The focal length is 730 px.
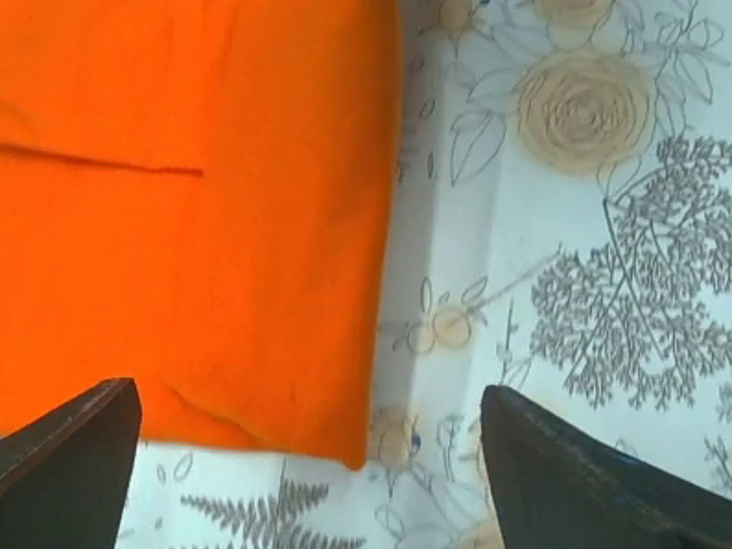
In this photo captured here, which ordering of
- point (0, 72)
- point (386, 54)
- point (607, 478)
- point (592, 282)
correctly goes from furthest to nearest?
point (0, 72)
point (592, 282)
point (386, 54)
point (607, 478)

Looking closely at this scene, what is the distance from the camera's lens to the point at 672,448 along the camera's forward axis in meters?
0.209

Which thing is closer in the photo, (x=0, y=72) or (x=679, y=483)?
(x=679, y=483)

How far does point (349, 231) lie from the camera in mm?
200

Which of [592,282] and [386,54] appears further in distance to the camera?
[592,282]

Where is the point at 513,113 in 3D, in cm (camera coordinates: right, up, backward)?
(4.6, 5.0, -23.3)

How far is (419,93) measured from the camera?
240 millimetres

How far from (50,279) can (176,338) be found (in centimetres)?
5.1

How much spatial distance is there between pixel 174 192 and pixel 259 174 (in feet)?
0.136

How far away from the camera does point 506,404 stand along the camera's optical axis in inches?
5.24

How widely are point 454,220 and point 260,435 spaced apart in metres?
0.090

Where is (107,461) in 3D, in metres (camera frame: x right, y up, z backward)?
(-0.046, -0.034, -0.126)

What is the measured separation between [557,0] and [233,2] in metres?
0.106

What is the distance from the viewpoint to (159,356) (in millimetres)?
228

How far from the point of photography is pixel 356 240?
0.201 m

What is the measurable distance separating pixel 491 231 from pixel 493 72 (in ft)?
0.169

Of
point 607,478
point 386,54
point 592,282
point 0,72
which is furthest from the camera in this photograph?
point 0,72

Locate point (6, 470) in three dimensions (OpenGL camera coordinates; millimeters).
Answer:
(-47, -26, -90)

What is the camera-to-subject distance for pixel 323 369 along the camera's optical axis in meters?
0.204

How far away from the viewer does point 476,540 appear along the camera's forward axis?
0.700ft

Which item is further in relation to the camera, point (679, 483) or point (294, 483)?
point (294, 483)

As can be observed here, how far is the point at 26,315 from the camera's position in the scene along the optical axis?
23.9 cm

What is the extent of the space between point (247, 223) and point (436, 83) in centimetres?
7.8
